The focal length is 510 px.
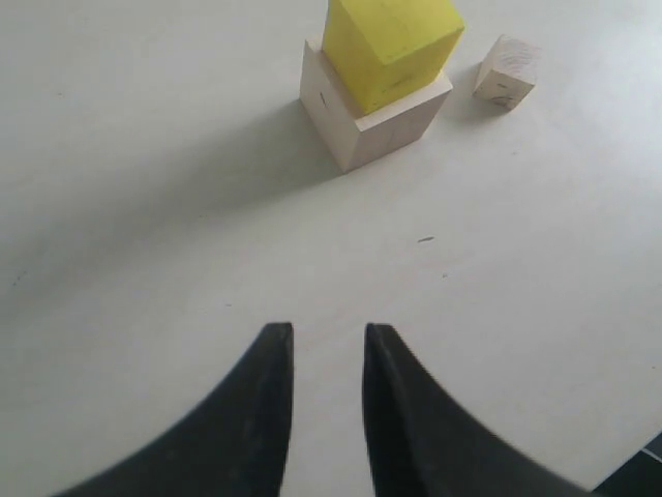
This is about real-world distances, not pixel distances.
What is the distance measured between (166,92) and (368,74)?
0.20 metres

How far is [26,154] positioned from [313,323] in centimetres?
26.0

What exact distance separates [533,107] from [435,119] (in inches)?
3.62

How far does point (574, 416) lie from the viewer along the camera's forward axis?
1.258 ft

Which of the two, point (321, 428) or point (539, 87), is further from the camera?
point (539, 87)

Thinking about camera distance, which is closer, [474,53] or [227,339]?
[227,339]

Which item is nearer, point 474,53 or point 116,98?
point 116,98

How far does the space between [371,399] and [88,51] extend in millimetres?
429

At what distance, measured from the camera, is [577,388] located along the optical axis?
390mm

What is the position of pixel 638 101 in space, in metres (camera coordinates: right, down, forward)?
(0.286, -0.114, 0.475)

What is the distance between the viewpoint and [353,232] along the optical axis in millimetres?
409

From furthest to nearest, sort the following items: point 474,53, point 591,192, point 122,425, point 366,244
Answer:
point 474,53 > point 591,192 > point 366,244 > point 122,425

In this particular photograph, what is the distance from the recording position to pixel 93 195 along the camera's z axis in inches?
15.62

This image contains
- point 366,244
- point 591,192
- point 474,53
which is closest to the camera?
point 366,244

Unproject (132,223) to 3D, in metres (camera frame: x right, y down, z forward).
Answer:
(-0.151, -0.002, 0.393)

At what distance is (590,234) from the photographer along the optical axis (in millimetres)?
429

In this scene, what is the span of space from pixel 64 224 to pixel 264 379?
355 millimetres

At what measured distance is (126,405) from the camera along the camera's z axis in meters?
0.35

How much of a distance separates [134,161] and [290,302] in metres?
0.17

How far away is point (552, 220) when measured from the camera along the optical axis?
16.92 inches

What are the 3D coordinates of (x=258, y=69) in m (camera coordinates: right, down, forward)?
(-0.062, -0.136, 0.446)

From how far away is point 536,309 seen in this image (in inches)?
15.95

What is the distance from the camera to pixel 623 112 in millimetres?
470
